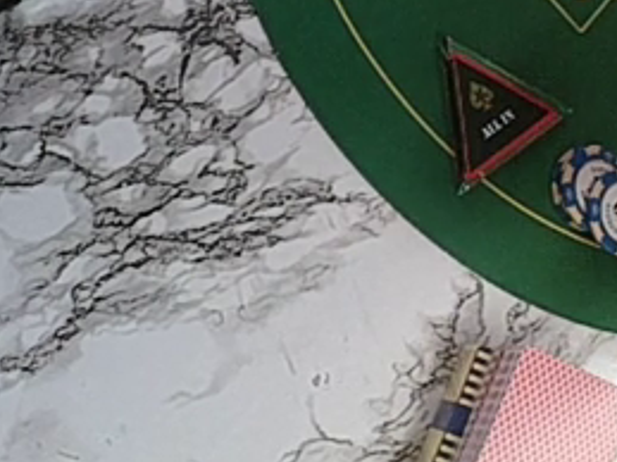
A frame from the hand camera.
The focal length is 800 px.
In this photo, of the spot at (591, 117) and the spot at (551, 444), the one closer to the camera is the spot at (551, 444).
From the lens, the spot at (580, 344) is about 0.361m away.
Taking depth into account, the spot at (551, 444) and the spot at (489, 89) are 0.157m apart.
The camera sees the spot at (584, 344) at a depth of 0.361m.
The z-distance from the camera to the spot at (489, 89) is 0.358m.
The distance from the spot at (580, 344) to the spot at (98, 351) is 0.215m.
The spot at (98, 351) is at a depth of 0.312m.
